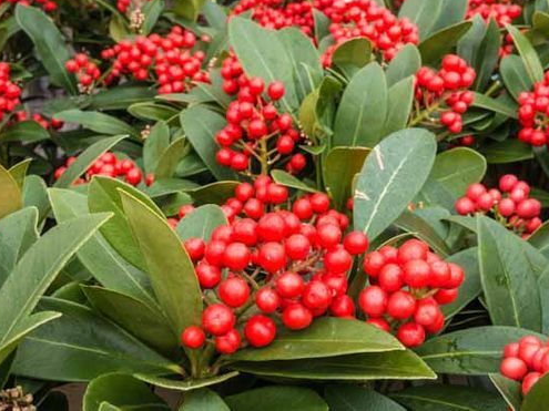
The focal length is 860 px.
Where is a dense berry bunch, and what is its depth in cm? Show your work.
Pixel: (271, 267)
Endpoints: (182, 342), (342, 214)
Size in the image = √((342 - 182)² + (342 - 214)²) = 205 px
Real size ≈ 6.8 cm
Depth = focal length · real size / size in the image = 860 · 6.8 / 205 = 28.5 cm
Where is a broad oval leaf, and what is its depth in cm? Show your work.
Pixel: (392, 178)
Endpoints: (361, 228), (423, 130)
Size in the image = √((423 - 361)² + (228 - 130)²) = 116 px
Real size ≈ 4.7 cm
Depth = focal length · real size / size in the image = 860 · 4.7 / 116 = 34.8 cm
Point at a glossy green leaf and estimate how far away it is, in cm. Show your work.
Pixel: (323, 341)
Endpoints: (230, 357), (389, 335)
Size in the image = √((389 - 230)² + (357 - 335)²) = 161 px
Real size ≈ 5.2 cm
Depth = focal length · real size / size in the image = 860 · 5.2 / 161 = 27.8 cm
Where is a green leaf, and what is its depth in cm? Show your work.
Pixel: (345, 368)
Endpoints: (232, 366), (429, 368)
Size in the image = √((429 - 232)² + (368 - 366)²) = 197 px
Real size ≈ 6.5 cm
Depth = focal length · real size / size in the image = 860 · 6.5 / 197 = 28.4 cm
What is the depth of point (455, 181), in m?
0.43
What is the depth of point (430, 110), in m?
0.46
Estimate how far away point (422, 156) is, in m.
0.35
